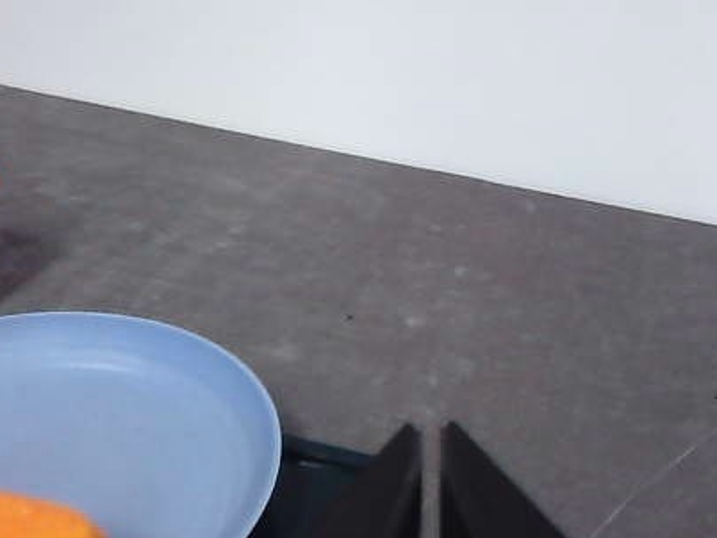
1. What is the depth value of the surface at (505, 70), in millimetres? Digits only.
681
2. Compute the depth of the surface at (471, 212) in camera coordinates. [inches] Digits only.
26.1
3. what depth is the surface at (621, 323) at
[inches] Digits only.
20.5
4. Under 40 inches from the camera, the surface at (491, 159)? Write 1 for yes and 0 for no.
1
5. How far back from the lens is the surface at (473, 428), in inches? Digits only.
16.2
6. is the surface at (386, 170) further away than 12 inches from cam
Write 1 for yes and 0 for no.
1
